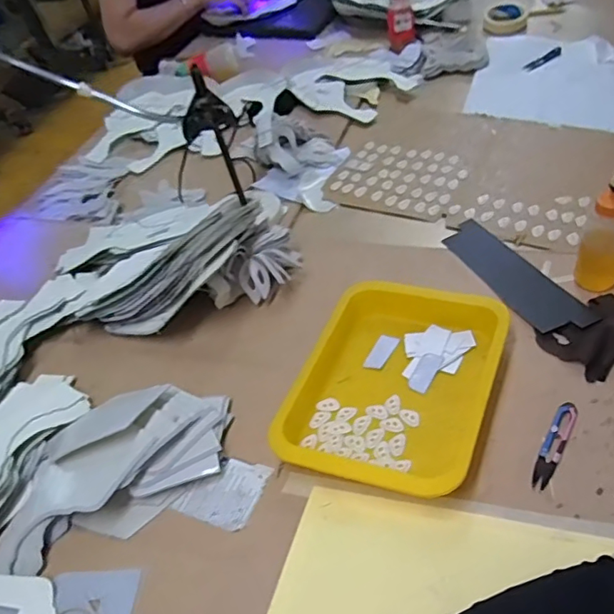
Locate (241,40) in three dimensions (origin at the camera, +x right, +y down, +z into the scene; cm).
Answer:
(-13.0, -57.8, 138.5)

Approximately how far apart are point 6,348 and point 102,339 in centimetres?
10.7

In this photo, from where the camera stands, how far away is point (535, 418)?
0.501m

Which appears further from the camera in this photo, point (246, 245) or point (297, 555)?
point (246, 245)

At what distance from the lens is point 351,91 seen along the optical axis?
1.133 m

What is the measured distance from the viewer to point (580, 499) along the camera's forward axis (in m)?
0.434

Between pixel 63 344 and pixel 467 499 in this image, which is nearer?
pixel 467 499

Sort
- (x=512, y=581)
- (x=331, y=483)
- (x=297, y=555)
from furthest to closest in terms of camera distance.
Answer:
(x=331, y=483), (x=297, y=555), (x=512, y=581)

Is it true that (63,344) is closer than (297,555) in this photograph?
No

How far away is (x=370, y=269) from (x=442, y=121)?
439 millimetres

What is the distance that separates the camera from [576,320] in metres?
0.571

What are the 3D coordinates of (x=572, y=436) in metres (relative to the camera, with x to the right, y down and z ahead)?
(0.259, 0.125, 0.477)

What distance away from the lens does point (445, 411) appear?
0.521 m

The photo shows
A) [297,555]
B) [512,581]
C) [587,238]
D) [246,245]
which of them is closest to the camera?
[512,581]

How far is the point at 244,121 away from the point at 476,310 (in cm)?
69.2

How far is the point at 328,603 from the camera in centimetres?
41.0

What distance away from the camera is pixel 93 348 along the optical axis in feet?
2.340

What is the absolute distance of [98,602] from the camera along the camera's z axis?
466 millimetres

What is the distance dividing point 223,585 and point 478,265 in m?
0.476

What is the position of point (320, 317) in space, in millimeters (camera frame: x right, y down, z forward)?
(20, 18, 685)

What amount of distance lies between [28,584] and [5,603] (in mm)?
22

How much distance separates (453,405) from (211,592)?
28.8 centimetres

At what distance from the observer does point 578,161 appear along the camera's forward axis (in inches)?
33.86
